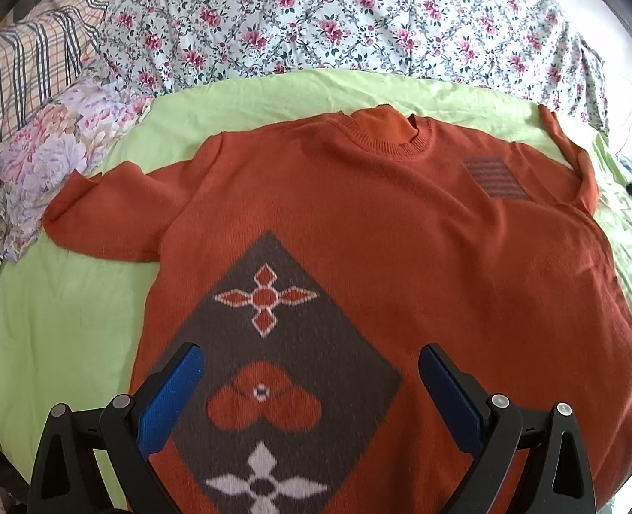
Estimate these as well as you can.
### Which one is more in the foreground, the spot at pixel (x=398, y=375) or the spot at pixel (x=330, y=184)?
spot at pixel (x=398, y=375)

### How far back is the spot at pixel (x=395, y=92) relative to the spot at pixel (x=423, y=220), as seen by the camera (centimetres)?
16.0

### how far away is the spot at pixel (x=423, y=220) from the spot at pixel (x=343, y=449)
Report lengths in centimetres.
20.8

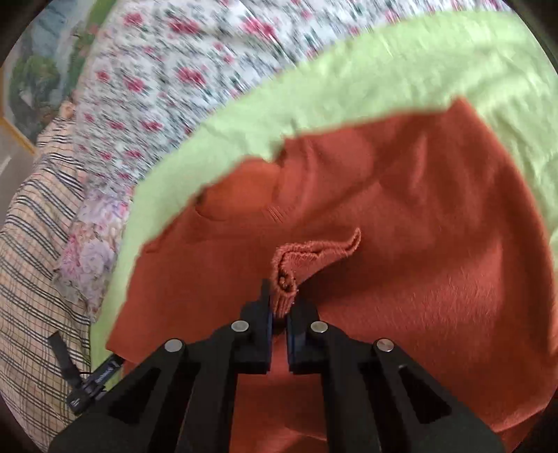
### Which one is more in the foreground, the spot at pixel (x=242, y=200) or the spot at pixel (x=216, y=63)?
spot at pixel (x=242, y=200)

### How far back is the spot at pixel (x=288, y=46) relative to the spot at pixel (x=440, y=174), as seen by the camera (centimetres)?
13.6

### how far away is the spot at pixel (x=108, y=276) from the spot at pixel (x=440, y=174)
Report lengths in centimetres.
76.8

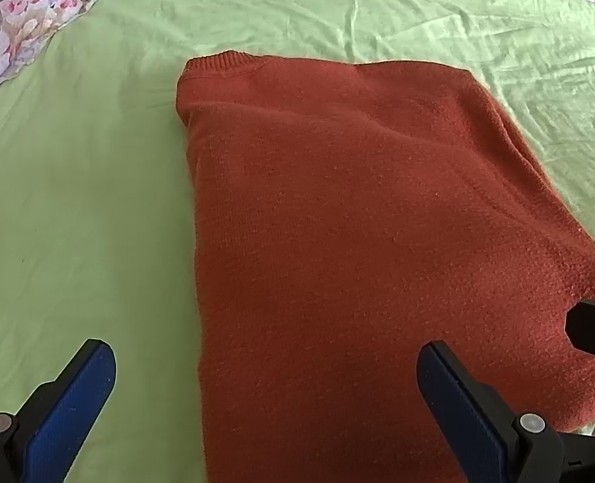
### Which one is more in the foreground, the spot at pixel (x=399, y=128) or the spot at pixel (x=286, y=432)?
spot at pixel (x=286, y=432)

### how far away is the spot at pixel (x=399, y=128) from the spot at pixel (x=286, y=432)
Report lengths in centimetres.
20.0

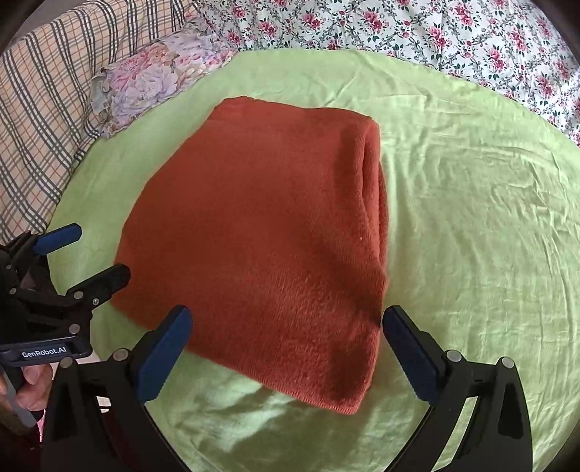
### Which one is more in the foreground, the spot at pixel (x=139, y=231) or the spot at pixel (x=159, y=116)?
spot at pixel (x=139, y=231)

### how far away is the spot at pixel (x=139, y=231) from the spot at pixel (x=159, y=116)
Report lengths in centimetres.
41.5

